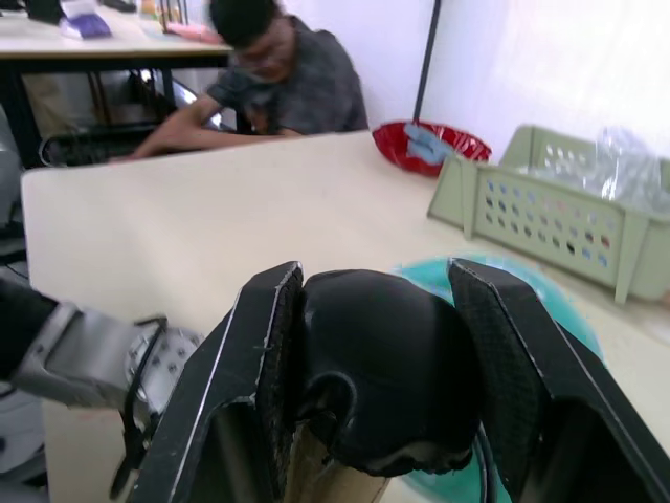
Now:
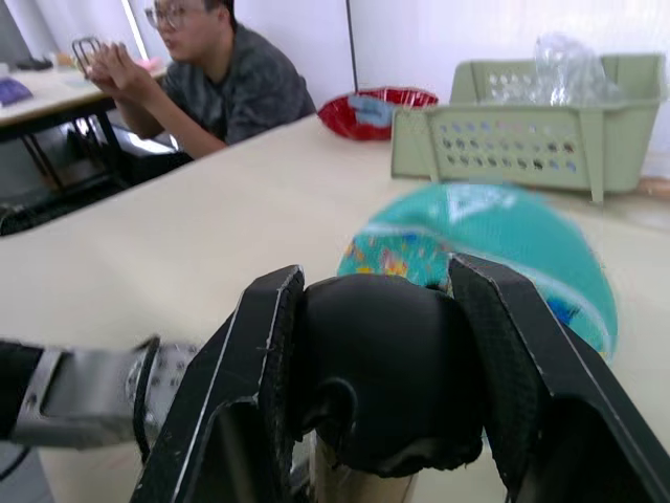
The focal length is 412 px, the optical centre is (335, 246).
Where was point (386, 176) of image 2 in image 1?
[422, 214]
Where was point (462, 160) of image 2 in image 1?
[499, 222]
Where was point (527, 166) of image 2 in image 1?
[560, 246]
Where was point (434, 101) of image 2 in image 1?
[487, 151]
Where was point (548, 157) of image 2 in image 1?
[582, 244]
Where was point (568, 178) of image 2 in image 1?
[597, 270]
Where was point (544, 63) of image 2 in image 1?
[605, 151]
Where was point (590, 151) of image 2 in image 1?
[626, 252]
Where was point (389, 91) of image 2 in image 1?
[446, 129]
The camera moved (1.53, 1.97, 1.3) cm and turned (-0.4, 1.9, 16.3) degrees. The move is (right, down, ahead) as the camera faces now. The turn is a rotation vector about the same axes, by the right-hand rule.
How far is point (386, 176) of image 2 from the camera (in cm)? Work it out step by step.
Match in image 1: (422, 214)
Lens distortion: small
With the camera's turn undone = (422, 214) rotated by (0.4, -1.9, -16.3) degrees = (395, 190)
Disparity in y = 190 - 176 = 14 px
Pixels from centre = 190 - 246 = -56 px
Depth = (focal length * move down - pixels from centre * move ahead) / disparity = (412 * 1.97 - (-56) * 1.3) / 14 = (811.64 - (-72.8)) / 14 = 884.44 / 14 = 63.2 cm
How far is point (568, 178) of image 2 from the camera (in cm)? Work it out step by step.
Match in image 1: (597, 270)
Lens distortion: small
With the camera's turn undone = (597, 270) rotated by (0.4, -1.9, -16.3) degrees = (574, 196)
Disparity in y = 196 - 178 = 18 px
Pixels from centre = 196 - 246 = -50 px
Depth = (focal length * move down - pixels from centre * move ahead) / disparity = (412 * 1.97 - (-50) * 1.3) / 18 = (811.64 - (-65)) / 18 = 876.64 / 18 = 48.7 cm
